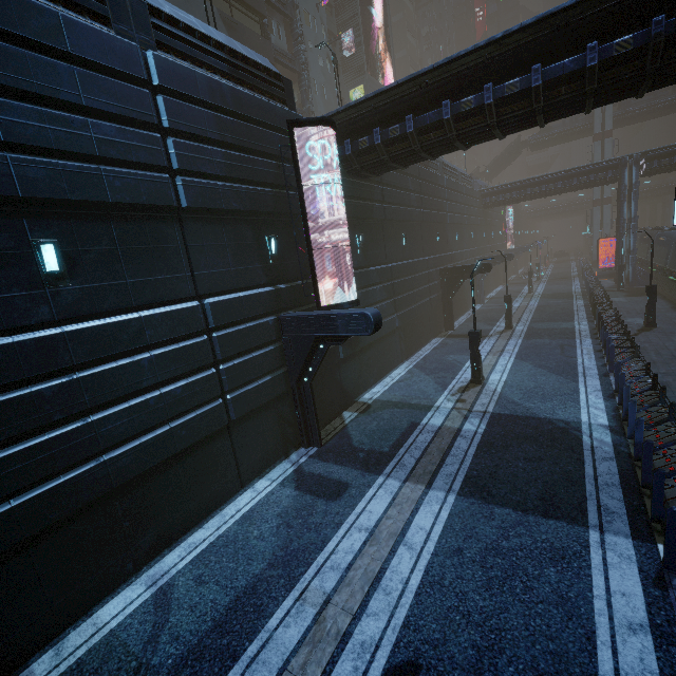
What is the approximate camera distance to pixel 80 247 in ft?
23.0

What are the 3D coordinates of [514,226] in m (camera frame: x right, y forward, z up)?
(32.55, 62.19, 20.50)

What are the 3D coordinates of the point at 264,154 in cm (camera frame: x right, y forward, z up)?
(-241, 1109, 601)

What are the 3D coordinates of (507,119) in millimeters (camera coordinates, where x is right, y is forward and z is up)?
(5713, 11391, 7351)

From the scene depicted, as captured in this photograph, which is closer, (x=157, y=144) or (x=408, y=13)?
(x=157, y=144)

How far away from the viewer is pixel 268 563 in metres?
7.67

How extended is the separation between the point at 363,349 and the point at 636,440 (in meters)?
10.4

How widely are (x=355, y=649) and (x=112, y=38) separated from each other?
13.0 metres

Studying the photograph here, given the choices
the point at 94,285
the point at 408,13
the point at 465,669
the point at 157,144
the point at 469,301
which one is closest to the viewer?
the point at 465,669

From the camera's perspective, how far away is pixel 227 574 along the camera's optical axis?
24.8 ft

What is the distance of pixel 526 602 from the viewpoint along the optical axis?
6.04 metres

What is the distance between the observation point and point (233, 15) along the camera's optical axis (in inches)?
875

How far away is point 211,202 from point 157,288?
2.90 meters

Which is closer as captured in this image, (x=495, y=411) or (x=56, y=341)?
(x=56, y=341)

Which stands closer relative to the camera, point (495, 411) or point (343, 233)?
point (495, 411)

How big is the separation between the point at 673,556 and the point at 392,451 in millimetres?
6732

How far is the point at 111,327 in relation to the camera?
7.30m

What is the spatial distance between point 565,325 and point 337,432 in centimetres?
1910

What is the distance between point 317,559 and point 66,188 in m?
9.34

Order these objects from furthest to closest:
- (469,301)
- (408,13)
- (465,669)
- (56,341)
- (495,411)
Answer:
(408,13) → (469,301) → (495,411) → (56,341) → (465,669)

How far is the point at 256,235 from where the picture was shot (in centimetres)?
1096

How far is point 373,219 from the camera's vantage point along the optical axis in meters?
17.2

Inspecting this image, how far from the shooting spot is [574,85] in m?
9.96
